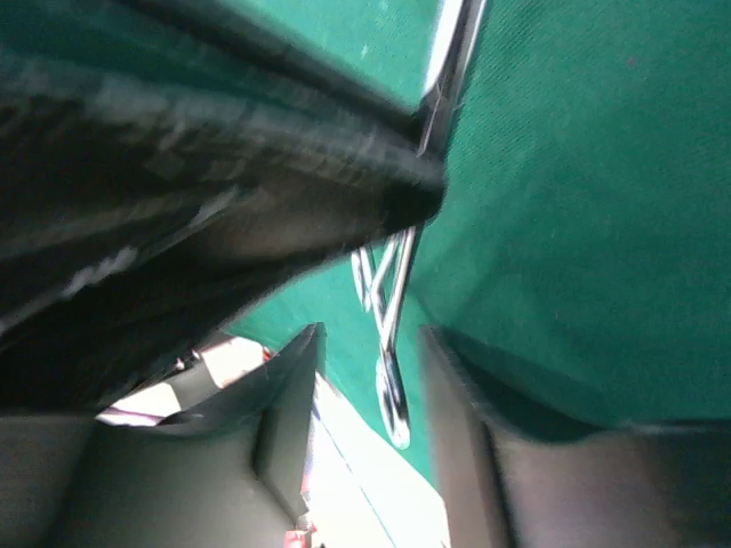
Prompt: The green cloth located at (575, 256) is on the left or the right of the end effector?
A) right B) left
Response: A) right

